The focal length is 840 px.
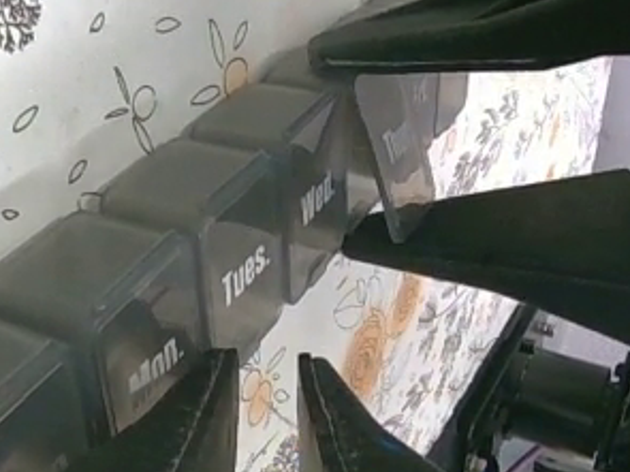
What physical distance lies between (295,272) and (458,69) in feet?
0.169

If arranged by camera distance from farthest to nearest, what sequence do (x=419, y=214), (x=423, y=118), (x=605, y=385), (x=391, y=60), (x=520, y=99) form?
1. (x=605, y=385)
2. (x=520, y=99)
3. (x=423, y=118)
4. (x=419, y=214)
5. (x=391, y=60)

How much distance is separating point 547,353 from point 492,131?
224 millimetres

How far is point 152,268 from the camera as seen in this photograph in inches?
4.87

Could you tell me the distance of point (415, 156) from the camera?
0.684 feet

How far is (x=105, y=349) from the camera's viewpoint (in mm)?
115

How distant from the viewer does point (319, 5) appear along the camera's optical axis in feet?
0.673

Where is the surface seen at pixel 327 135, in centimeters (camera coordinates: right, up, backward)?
(0.2, 2.0, -17.1)

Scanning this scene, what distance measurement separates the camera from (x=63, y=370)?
10.8 cm

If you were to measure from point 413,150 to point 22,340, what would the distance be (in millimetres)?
123

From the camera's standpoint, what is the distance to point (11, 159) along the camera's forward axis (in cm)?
12.5

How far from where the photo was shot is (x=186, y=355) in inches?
5.42

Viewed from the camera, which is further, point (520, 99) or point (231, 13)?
point (520, 99)

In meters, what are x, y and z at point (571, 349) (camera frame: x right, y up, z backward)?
(0.175, -0.078, -0.582)

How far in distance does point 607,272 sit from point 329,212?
58 mm

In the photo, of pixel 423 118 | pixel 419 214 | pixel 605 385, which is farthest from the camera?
pixel 605 385

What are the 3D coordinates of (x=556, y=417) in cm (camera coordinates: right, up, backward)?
(15.2, -11.5, -53.3)

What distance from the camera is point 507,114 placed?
0.408m

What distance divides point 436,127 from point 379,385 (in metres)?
0.121

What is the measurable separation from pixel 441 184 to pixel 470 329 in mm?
133

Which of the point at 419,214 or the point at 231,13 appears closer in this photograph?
the point at 231,13

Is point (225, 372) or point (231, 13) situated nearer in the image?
point (225, 372)

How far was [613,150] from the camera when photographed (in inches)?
30.01
